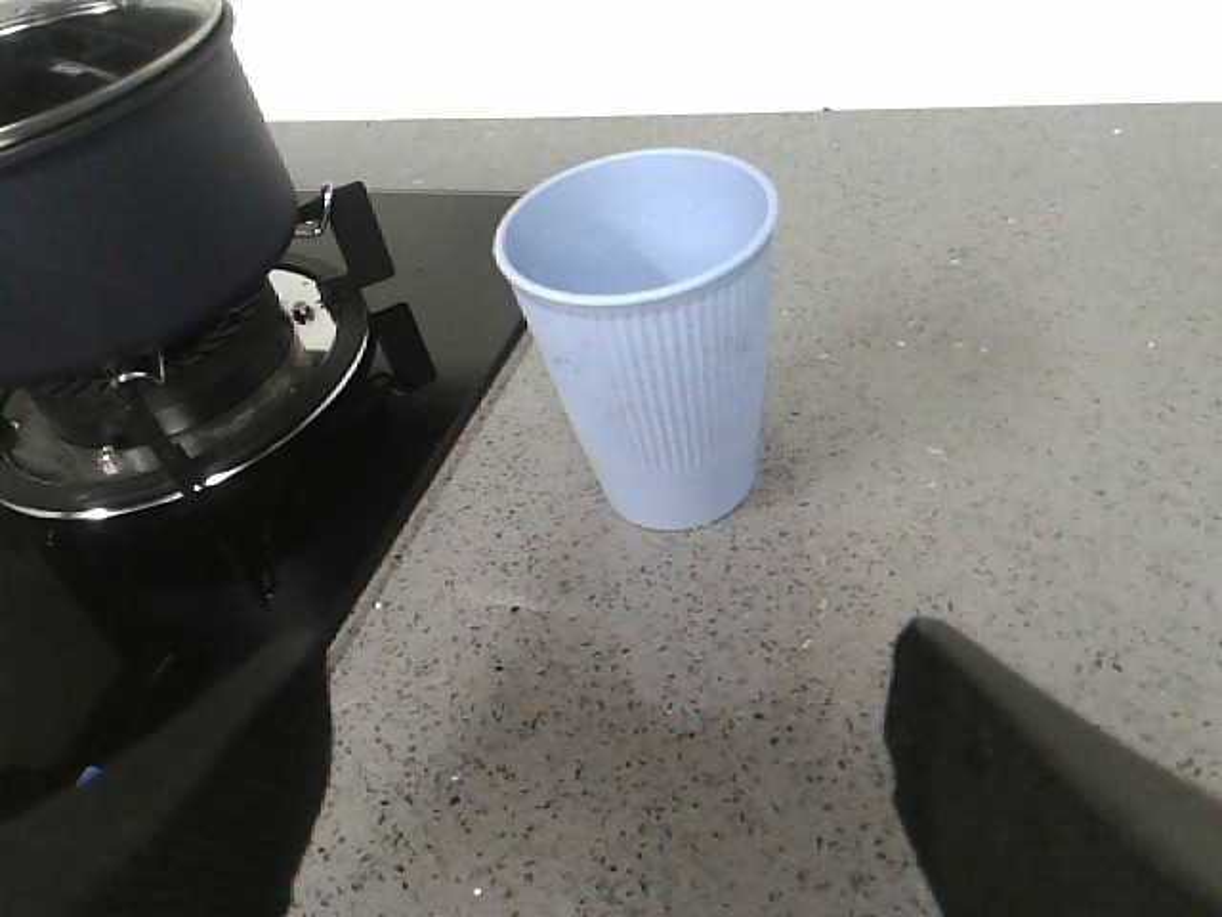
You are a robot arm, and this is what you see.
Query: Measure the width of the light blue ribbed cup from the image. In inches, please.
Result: 2.8 inches
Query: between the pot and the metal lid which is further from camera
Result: The metal lid
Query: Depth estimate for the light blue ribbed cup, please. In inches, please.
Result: 12.1 inches
